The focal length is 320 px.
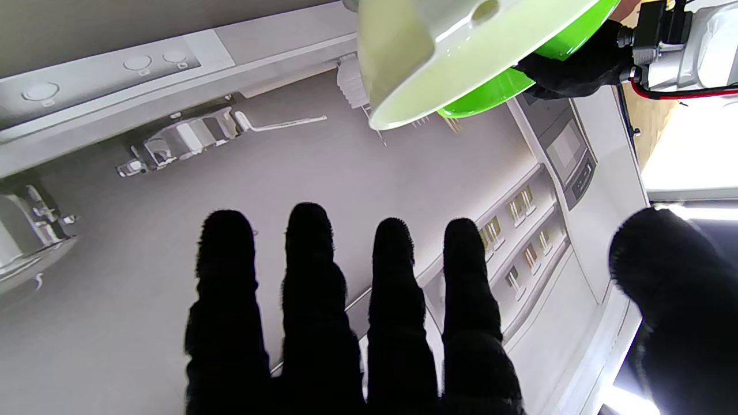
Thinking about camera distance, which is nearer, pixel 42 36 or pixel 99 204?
pixel 42 36

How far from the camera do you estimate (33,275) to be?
32.2 cm

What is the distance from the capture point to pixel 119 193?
14.31 inches

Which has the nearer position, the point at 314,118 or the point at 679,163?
the point at 314,118

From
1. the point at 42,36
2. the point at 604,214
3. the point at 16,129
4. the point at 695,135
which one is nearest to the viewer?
the point at 42,36

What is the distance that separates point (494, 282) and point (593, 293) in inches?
16.43

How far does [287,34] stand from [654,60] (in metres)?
0.45

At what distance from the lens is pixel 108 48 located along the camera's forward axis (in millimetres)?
363

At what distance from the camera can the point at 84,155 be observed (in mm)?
355

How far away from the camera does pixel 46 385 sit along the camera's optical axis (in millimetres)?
315

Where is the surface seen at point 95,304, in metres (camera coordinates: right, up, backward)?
(-0.308, -0.110, -0.341)

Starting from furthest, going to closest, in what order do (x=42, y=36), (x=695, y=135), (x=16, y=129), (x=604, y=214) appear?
(x=695, y=135)
(x=604, y=214)
(x=16, y=129)
(x=42, y=36)

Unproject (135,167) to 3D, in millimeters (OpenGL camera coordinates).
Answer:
(-289, 45, -374)

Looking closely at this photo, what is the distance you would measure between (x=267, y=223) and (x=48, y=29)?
285mm

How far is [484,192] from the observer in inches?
25.20

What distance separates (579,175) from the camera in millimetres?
860

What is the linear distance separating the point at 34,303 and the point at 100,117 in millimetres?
211

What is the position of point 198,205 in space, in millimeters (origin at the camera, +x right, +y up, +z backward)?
(-226, -1, -397)

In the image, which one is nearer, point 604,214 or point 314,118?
point 314,118

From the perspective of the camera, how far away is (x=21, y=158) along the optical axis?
32.9 centimetres

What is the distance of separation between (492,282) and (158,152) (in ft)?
2.02

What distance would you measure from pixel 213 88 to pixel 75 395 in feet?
1.25

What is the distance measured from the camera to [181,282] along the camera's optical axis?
37.8 centimetres
